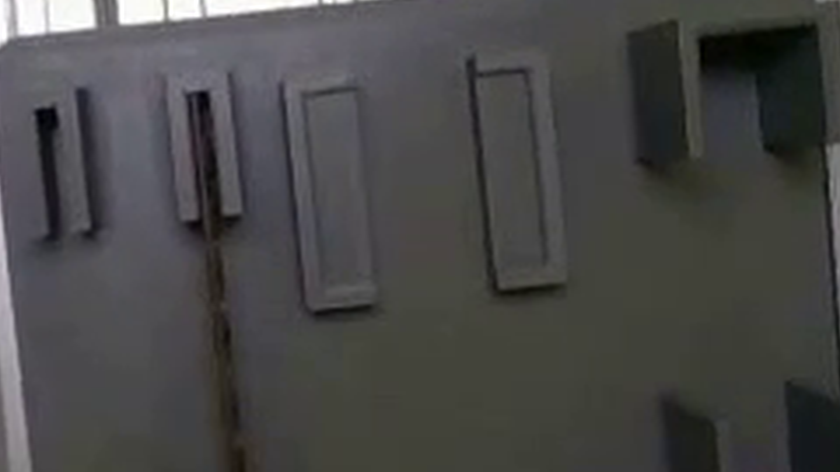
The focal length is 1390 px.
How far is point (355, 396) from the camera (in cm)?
34.8
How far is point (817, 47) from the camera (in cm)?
31.3
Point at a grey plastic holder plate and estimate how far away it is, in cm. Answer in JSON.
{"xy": [530, 298], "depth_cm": 34.8}
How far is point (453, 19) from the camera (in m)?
0.344
